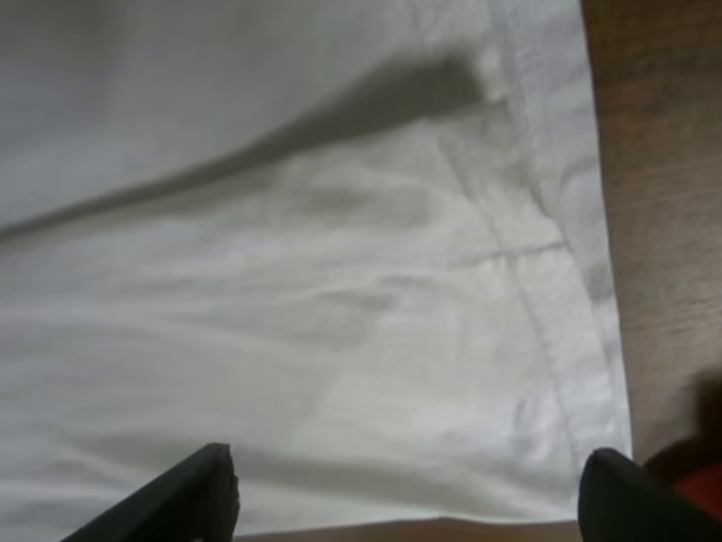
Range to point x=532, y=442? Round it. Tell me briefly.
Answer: About 8 inches.
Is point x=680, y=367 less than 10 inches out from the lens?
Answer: Yes.
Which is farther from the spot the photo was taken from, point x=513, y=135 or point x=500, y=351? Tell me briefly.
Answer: That's point x=500, y=351.
